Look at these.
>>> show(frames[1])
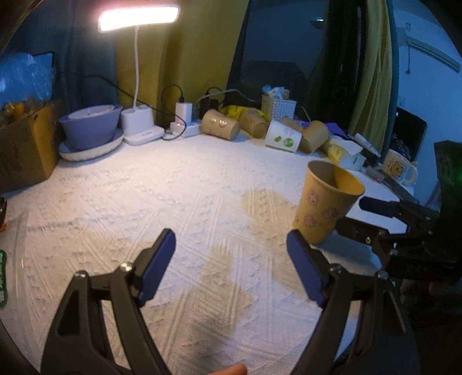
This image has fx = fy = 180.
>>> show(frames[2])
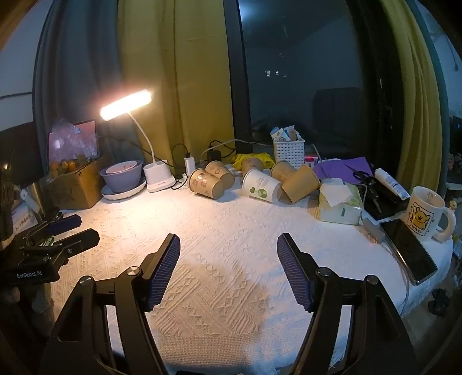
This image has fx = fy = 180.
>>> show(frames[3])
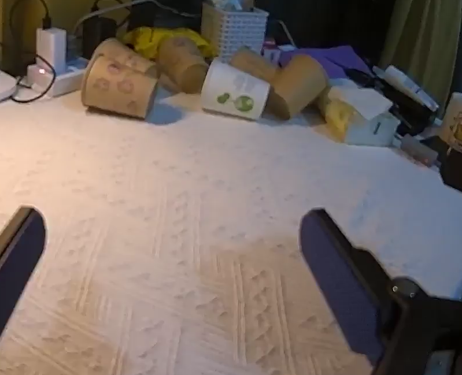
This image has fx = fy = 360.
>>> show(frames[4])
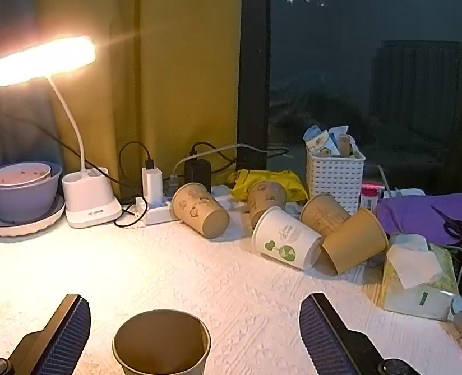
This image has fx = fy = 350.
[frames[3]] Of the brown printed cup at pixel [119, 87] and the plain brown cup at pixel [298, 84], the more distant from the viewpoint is the plain brown cup.
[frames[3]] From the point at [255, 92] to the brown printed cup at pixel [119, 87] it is 17.2 centimetres.
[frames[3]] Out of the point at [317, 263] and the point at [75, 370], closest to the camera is the point at [317, 263].
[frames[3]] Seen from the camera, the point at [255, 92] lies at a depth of 44.3 centimetres.
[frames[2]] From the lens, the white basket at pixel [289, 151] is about 52.9 centimetres away.
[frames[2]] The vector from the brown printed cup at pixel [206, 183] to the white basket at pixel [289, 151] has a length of 27.7 centimetres.
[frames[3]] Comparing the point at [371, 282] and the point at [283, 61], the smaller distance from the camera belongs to the point at [371, 282].
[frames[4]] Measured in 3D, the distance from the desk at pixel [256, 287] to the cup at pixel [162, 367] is 18.8 centimetres.
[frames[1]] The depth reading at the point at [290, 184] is 29.9 centimetres.
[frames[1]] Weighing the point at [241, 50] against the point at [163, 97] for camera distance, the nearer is the point at [163, 97].
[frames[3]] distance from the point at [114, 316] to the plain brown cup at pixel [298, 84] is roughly 37.6 centimetres
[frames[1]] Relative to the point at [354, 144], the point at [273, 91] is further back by 15.1 centimetres.
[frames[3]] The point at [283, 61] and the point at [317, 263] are 57.7 centimetres apart.
